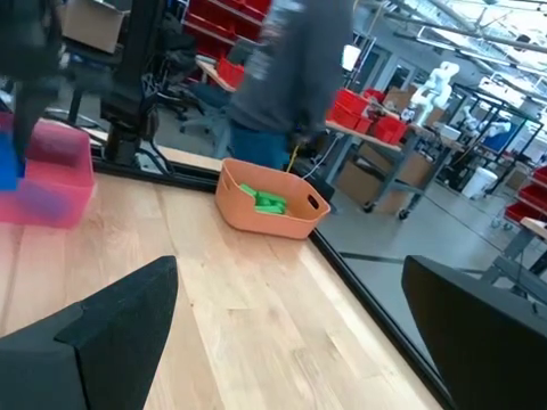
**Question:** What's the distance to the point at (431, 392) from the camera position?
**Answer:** 48.6cm

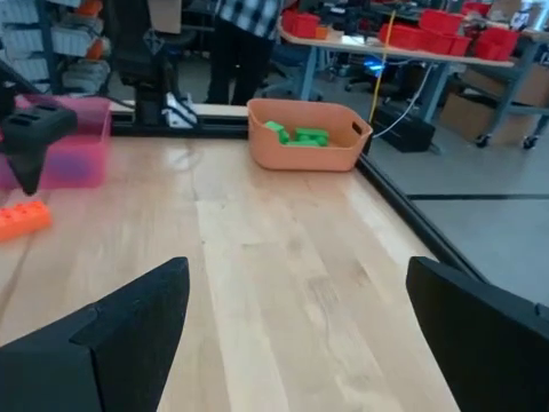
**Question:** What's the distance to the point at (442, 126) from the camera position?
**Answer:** 357.5cm

